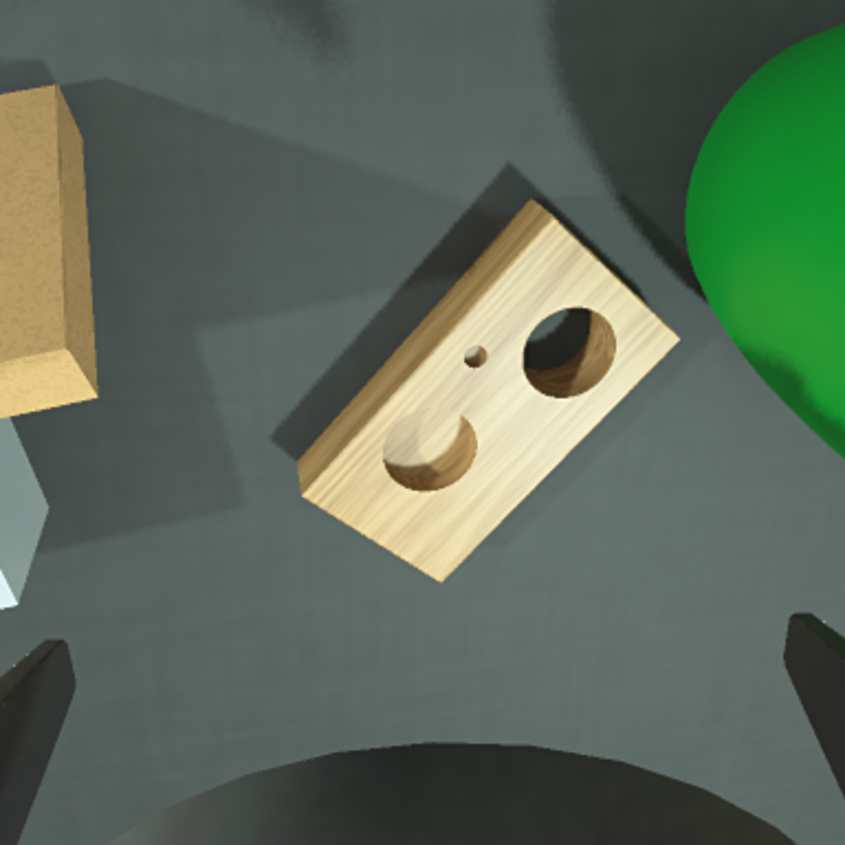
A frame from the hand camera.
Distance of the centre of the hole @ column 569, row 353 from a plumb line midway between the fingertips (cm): 6
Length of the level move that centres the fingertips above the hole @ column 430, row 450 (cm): 3
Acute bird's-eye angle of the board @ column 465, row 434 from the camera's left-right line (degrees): 48
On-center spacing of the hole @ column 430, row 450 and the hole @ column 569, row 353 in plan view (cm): 4
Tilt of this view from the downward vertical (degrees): 30
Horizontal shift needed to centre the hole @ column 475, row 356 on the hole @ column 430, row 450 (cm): 3
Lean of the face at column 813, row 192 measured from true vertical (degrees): 3
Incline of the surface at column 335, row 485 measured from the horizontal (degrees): 0
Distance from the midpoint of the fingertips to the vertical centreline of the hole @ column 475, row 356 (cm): 3
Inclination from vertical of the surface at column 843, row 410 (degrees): 0
